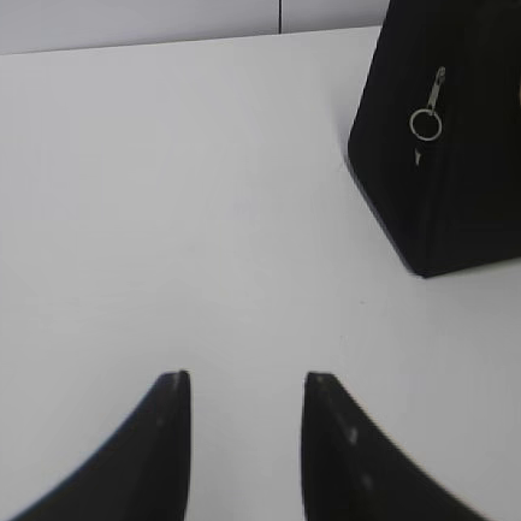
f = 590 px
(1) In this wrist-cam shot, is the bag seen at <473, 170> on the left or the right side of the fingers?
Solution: right
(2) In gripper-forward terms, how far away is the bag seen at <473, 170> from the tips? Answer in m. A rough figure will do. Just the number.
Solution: 0.26
